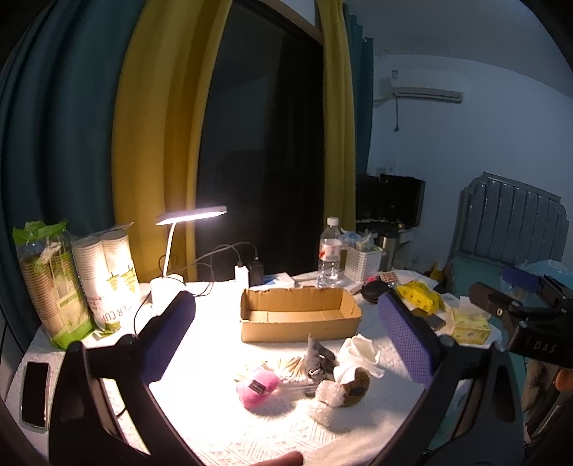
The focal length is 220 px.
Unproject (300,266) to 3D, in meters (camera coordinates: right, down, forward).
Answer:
(0.102, 0.216, 1.379)

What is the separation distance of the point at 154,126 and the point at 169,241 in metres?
0.330

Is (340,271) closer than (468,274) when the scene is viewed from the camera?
Yes

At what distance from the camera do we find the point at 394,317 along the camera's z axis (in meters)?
0.089

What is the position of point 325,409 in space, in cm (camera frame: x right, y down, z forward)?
(6.1, 26.1, 24.2)

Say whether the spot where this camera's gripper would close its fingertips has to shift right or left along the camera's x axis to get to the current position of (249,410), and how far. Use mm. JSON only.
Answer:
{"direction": "left", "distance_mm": 54}

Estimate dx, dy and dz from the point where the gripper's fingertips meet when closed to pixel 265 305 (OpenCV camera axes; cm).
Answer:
(-4.8, 14.8, 39.6)

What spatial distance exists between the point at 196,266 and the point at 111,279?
413 millimetres

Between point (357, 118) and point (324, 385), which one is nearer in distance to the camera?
point (324, 385)

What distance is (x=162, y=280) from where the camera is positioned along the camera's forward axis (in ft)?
1.580

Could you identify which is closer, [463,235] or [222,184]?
[222,184]

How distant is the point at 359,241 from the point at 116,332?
2.409ft

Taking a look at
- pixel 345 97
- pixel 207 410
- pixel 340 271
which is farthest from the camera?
pixel 345 97

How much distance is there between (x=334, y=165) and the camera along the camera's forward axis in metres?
1.154

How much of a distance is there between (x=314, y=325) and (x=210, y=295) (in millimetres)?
323

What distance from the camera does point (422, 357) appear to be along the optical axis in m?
0.061

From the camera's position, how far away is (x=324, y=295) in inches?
21.21

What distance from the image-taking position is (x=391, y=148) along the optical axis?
2026mm

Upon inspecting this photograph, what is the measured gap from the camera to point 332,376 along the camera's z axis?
322mm

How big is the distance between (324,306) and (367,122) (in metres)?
1.674

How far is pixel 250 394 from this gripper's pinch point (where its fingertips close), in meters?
0.255

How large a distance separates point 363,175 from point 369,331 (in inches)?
60.54

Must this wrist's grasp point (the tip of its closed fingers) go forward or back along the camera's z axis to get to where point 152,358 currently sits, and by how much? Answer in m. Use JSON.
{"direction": "back", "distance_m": 0.070}

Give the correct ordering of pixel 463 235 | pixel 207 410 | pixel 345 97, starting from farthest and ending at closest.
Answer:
pixel 463 235 → pixel 345 97 → pixel 207 410

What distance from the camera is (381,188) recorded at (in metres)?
1.933

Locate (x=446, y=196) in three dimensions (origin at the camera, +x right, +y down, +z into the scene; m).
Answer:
(1.621, -0.355, 1.749)

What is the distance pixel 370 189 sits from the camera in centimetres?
182.6
